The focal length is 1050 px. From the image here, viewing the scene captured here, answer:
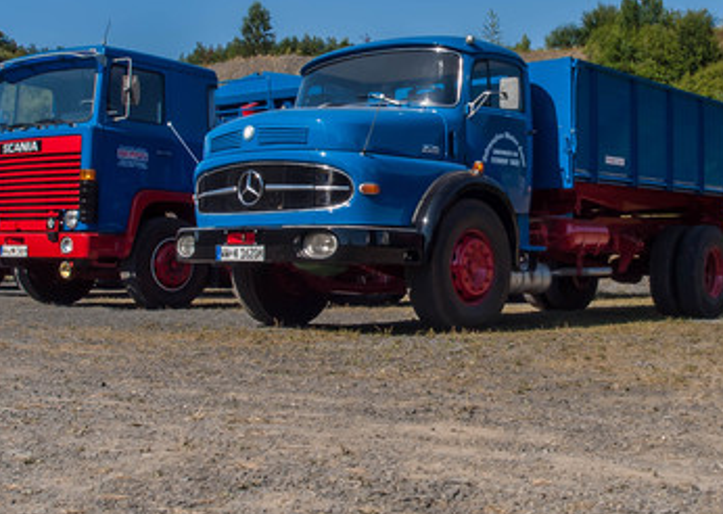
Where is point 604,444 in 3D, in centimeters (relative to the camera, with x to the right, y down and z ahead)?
(106, 81, 455)

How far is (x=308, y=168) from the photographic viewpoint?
889 centimetres

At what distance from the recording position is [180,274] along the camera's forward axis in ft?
43.8

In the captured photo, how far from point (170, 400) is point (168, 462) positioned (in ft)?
4.99

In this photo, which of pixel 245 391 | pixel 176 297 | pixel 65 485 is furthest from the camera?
pixel 176 297

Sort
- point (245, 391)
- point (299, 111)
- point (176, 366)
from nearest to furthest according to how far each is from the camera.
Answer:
point (245, 391)
point (176, 366)
point (299, 111)

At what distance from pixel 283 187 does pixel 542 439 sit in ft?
15.8

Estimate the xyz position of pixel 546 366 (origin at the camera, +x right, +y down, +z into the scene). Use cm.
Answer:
(126, 75, 713)

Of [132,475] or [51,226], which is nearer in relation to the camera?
[132,475]

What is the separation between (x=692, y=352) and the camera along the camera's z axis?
8095mm

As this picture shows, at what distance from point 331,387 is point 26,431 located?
6.26 ft

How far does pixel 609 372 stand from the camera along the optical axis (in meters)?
6.86

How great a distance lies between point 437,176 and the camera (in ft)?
30.2

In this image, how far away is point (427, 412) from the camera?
5.32 metres

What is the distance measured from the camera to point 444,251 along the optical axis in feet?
30.0

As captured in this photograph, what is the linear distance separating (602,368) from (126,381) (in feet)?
10.2

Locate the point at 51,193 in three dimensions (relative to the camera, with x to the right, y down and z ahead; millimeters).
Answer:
(-3644, -766, 12672)

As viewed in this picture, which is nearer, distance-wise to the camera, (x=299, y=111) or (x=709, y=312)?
(x=299, y=111)

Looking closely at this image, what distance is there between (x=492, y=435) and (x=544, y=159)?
655 centimetres

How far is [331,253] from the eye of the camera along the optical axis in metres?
8.59

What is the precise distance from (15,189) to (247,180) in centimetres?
497

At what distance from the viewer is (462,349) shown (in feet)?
26.3

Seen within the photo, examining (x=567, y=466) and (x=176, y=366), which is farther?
(x=176, y=366)
